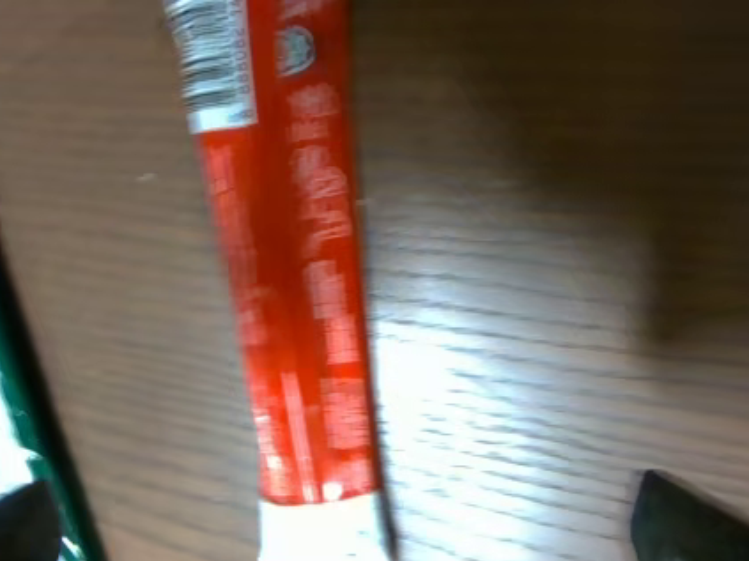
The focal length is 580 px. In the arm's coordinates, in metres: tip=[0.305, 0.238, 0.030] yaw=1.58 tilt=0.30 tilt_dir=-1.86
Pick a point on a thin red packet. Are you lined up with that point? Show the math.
Thin red packet: at (264, 46)
Where the gripper would land: (388, 406)
Offset right in the image ~ -0.026 m
Offset up in the image ~ 0.076 m
Image right, in the arm's axes = (cos(yaw), sin(yaw)) = (cos(1.58), sin(1.58)) = (-0.009, 1.000)
Image up, in the arm's axes = (-sin(yaw), cos(yaw)) = (-1.000, -0.009)
Move = offset right * image right + offset up * image up = -0.026 * (-0.009, 1.000) + 0.076 * (-1.000, -0.009) = (-0.076, -0.027) m
New position = tip + move = (0.305, 0.238) + (-0.076, -0.027) = (0.229, 0.211) m
Length of the move = sqrt((-0.076)**2 + (-0.027)**2) = 0.081 m
Lined up (within 0.02 m)? 0.081 >= 0.02, so no
